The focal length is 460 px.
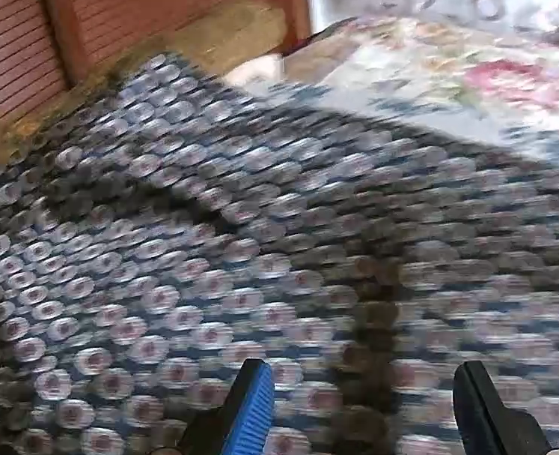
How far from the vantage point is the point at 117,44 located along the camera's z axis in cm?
90.6

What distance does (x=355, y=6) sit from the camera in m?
2.196

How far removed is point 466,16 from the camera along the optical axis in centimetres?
188.2

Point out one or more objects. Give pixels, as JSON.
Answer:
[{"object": "floral bedsheet", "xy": [554, 97]}]

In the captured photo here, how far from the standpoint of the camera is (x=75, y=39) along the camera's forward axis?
0.819 meters

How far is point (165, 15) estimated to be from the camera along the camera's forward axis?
98.4cm

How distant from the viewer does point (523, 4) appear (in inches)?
66.28

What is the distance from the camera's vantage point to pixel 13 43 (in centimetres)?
72.5
